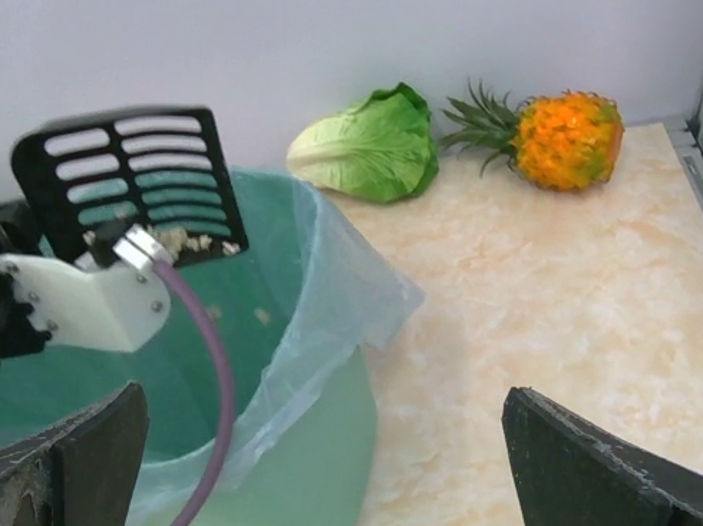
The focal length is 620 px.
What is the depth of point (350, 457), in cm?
46.2
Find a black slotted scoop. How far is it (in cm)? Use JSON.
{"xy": [126, 165], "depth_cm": 34.3}
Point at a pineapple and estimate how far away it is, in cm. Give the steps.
Pixel: (557, 136)
Opposite edges: (456, 130), (619, 145)
Size in pixels = sqrt((619 - 456)**2 + (145 - 130)**2) = 164 px
Real size ~ 18.0 cm
Distance = focal length * real size / size in pixels = 620 * 18.0 / 164 = 68.0 cm
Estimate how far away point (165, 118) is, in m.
0.336
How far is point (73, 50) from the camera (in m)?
0.700
